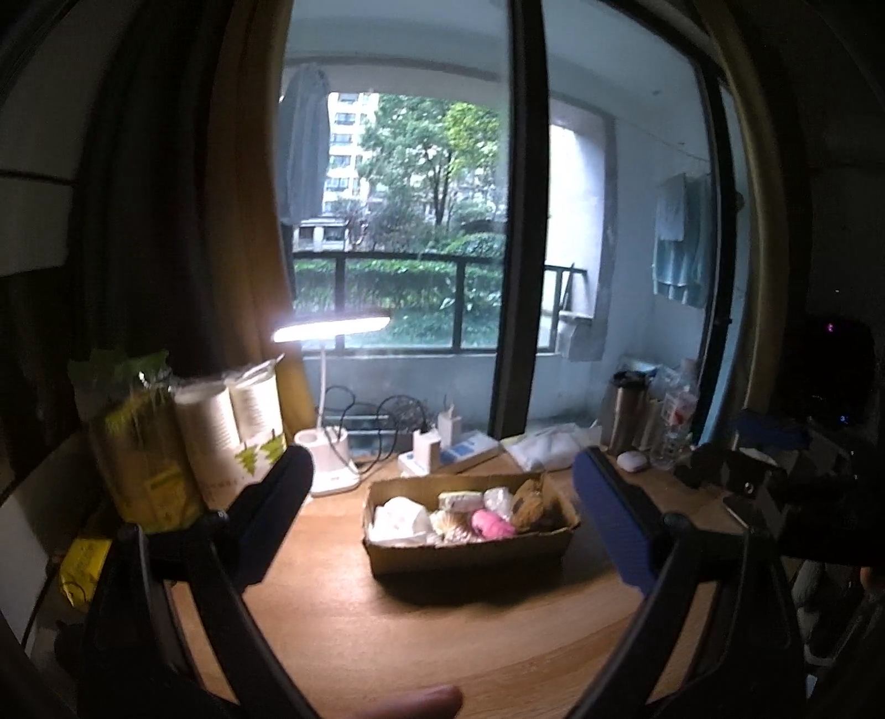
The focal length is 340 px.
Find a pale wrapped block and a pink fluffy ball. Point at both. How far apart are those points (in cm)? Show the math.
Pale wrapped block: at (461, 501), depth: about 40.0 cm
Pink fluffy ball: at (490, 523), depth: about 36.8 cm
Gap across the image: about 3.8 cm
Depth gap = 40.0 - 36.8 = 3.2 cm
Straight-line distance = sqrt(gap across the image^2 + depth gap^2) = sqrt(3.8^2 + 3.2^2) = 5.0 cm
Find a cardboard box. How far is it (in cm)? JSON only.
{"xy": [470, 553], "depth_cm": 34.2}
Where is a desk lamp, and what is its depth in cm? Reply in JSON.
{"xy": [332, 332], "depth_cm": 40.0}
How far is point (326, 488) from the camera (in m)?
0.49
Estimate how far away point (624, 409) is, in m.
0.60
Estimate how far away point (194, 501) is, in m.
0.33
